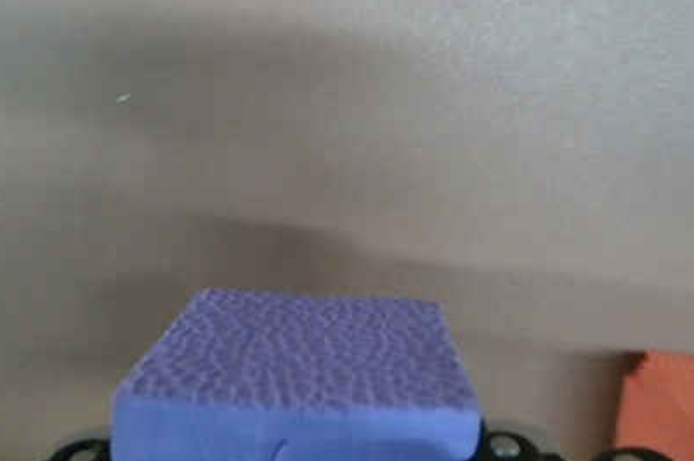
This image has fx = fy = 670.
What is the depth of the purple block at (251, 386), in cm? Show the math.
Actual size ≈ 5.9 cm
Endpoints: (127, 377), (478, 405)
Size in the image = √((478 − 127)² + (405 − 377)²) = 352 px
Distance from the camera = focal length × actual size / size in the image = 670 × 5.9 / 352 = 11.2 cm
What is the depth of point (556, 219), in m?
0.228
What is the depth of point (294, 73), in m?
0.223
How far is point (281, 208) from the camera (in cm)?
23.0
